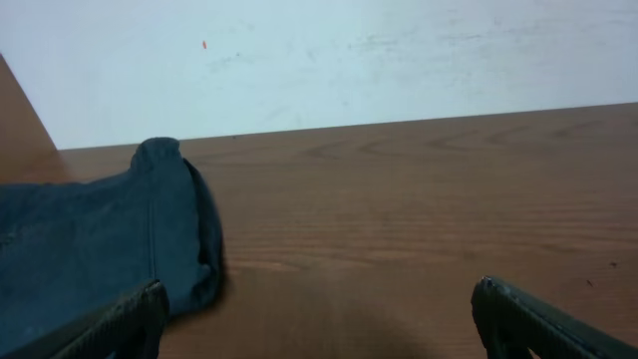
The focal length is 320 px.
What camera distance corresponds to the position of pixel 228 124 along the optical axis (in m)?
0.614

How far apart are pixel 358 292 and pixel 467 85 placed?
44.0cm

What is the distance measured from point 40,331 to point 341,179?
13.39 inches

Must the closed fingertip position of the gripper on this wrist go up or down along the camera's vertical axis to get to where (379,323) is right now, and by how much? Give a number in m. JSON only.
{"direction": "down", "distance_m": 0.083}

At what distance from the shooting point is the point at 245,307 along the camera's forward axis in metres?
0.288

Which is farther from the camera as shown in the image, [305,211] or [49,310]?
[305,211]

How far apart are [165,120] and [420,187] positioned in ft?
1.588

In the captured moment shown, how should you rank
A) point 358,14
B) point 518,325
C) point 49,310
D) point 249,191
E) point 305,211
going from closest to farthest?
point 518,325, point 49,310, point 305,211, point 249,191, point 358,14

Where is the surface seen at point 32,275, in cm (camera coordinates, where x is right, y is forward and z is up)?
(-22.4, 24.9, -7.4)

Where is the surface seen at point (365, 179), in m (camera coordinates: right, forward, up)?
(0.061, 0.447, 0.000)

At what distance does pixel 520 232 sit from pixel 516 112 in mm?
342

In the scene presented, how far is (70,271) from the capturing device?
24.9cm

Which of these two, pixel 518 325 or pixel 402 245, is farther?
pixel 402 245

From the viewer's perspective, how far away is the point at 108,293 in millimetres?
235

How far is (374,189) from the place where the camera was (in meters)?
0.424

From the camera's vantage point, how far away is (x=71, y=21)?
1.739 feet

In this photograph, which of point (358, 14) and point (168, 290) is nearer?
point (168, 290)

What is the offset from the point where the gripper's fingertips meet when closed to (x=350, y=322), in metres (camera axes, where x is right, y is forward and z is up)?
(0.025, 0.171, -0.084)

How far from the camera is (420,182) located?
42.8 centimetres

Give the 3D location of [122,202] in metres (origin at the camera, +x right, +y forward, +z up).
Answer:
(-0.195, 0.315, -0.022)

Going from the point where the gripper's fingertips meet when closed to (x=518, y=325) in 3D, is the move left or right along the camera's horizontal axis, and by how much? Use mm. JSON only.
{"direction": "right", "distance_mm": 47}

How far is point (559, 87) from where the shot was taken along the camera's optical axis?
0.559 meters

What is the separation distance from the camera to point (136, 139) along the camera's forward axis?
64.2cm

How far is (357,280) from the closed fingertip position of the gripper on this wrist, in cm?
21.9

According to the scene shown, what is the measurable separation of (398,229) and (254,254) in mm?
158

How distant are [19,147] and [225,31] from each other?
0.443m

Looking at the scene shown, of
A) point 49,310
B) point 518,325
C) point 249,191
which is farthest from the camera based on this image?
point 249,191
